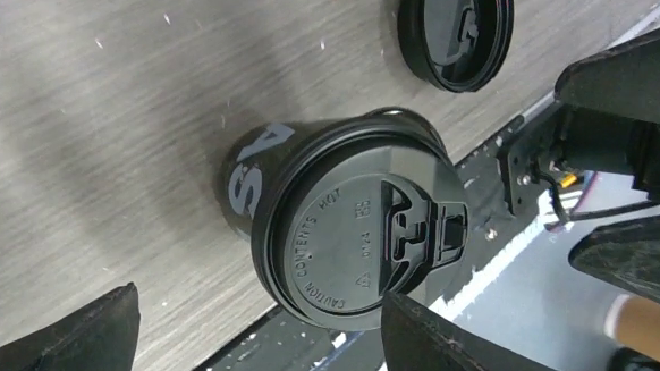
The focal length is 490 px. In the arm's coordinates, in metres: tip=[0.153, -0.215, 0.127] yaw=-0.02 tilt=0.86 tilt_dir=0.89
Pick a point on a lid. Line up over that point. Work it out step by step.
Lid: pixel (455, 14)
Spot straight below the gripper: (126, 230)
Offset right in the picture: about 0.219 m
Offset up in the picture: about 0.120 m
Picture right, in the arm's axes = (cos(yaw), sin(yaw)) = (cos(-0.02), sin(-0.02)) = (1.000, -0.020)
Picture up, in the arm's axes = (-sin(yaw), cos(yaw)) = (0.020, 1.000)
Move = offset right * picture right + offset up * picture up = 0.219 * (1.000, -0.020) + 0.120 * (0.020, 1.000) = (0.221, 0.116) m
New position = tip + move = (0.153, -0.215) + (0.221, 0.116) = (0.374, -0.099) m
Length of the move = sqrt(0.221^2 + 0.116^2) = 0.250 m
Lined up already (within 0.02 m)? 0.250 >= 0.02, so no
